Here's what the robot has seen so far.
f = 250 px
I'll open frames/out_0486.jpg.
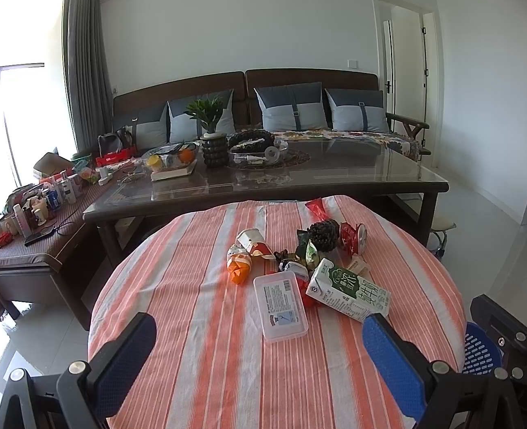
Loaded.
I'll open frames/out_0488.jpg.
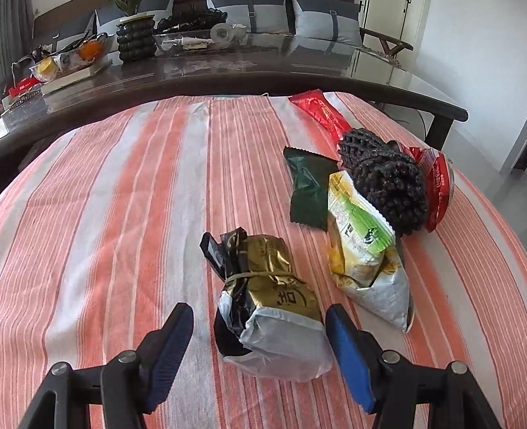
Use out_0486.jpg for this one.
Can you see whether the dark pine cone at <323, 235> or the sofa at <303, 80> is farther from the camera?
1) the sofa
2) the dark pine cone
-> 1)
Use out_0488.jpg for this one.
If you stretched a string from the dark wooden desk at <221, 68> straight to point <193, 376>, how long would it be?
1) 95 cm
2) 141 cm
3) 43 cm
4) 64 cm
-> 3)
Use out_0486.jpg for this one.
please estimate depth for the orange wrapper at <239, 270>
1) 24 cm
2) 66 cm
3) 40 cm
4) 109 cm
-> 3)
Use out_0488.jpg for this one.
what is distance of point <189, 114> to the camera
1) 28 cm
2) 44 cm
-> 1)
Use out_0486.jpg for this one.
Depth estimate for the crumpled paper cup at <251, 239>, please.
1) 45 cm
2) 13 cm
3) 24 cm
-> 1)
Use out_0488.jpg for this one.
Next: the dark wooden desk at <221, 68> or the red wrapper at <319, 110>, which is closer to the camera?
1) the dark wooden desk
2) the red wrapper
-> 2)
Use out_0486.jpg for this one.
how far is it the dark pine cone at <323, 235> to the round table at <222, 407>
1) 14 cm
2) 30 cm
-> 2)
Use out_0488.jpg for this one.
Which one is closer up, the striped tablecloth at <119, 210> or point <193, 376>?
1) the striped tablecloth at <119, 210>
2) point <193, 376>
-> 2)
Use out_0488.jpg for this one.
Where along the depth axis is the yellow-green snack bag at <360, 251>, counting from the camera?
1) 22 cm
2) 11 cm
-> 2)
